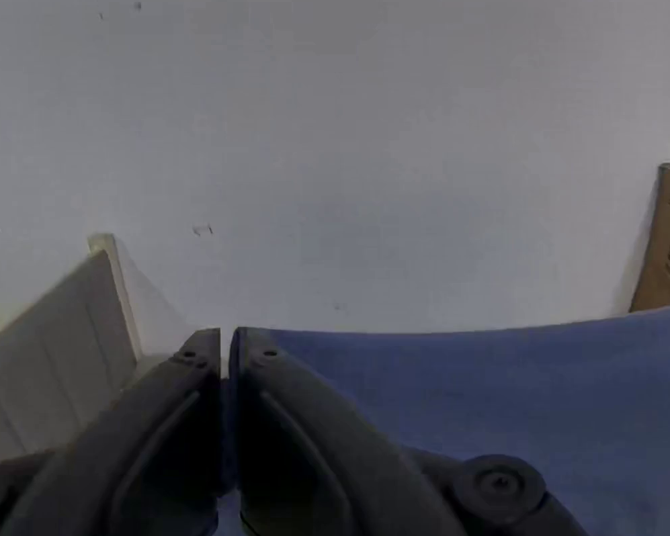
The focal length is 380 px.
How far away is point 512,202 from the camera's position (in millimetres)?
864

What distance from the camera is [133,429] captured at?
0.216 ft

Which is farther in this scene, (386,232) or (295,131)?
(386,232)

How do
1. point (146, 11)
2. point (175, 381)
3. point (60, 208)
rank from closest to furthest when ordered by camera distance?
point (175, 381), point (146, 11), point (60, 208)

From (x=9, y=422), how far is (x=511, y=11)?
130.2cm

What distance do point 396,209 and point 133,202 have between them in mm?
632

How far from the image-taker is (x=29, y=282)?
95.0 centimetres

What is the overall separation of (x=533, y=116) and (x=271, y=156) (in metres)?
0.612

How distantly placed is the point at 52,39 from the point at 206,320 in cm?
85.1

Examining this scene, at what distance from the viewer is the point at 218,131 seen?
76.4 cm

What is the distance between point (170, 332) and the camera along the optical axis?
1.013 metres

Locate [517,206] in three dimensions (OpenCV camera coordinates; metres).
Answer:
(0.443, -0.122, 0.868)

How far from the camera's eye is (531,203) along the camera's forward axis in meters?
0.866

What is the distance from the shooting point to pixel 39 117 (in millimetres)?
717

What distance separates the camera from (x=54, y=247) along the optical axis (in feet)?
2.928

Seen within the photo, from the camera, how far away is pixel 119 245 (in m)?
0.890

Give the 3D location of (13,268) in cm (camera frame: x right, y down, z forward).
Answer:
(-100.2, 5.9, 92.7)

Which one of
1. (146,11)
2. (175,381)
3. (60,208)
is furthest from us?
(60,208)

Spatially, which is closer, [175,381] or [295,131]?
[175,381]

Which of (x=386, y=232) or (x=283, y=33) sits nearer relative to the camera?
(x=283, y=33)

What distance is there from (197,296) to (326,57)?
26.29 inches

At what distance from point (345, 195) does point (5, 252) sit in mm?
1059

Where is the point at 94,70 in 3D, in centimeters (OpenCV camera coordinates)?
(-55.0, -45.1, 67.5)
